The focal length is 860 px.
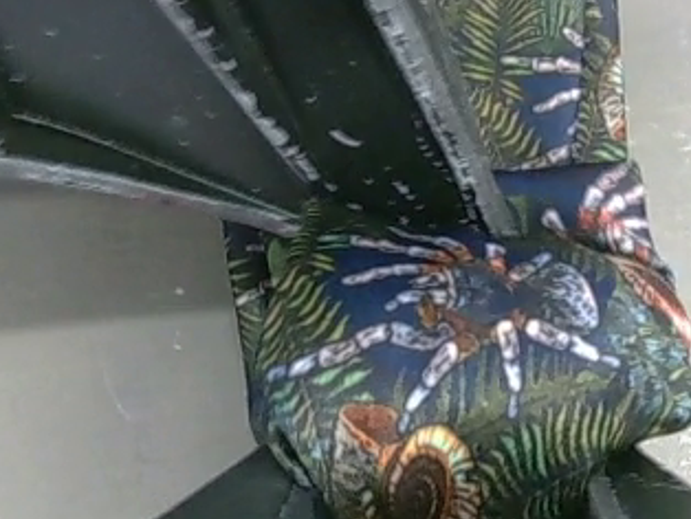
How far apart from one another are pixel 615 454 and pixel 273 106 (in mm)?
60

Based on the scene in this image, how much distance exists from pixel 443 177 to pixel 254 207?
2.7 centimetres

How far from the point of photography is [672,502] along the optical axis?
8.7 cm

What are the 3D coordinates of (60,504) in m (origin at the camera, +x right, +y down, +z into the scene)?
(-0.052, 0.046, 0.164)

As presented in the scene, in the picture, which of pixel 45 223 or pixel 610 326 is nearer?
pixel 610 326

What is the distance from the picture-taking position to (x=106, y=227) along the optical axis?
0.169 metres

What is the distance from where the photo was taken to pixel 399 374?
106 millimetres

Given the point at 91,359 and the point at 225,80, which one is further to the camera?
the point at 91,359

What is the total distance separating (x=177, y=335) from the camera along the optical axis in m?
0.165

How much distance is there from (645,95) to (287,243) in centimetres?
7.9

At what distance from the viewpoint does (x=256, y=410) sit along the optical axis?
11.3 cm

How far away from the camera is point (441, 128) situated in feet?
0.339

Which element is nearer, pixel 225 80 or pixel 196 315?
pixel 225 80

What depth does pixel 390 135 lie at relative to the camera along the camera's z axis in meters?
0.107

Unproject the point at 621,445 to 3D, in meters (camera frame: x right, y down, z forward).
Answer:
(0.034, 0.023, 0.103)

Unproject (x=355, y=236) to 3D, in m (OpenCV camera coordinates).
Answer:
(0.002, -0.003, 0.118)

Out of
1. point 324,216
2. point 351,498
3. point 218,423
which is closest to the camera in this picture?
point 351,498

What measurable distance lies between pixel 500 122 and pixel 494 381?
0.134 ft

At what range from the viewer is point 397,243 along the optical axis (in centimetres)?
11.7

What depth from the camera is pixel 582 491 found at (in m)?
0.091

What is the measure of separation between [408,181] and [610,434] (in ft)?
0.136

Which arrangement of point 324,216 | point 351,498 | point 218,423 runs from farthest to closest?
point 218,423, point 324,216, point 351,498
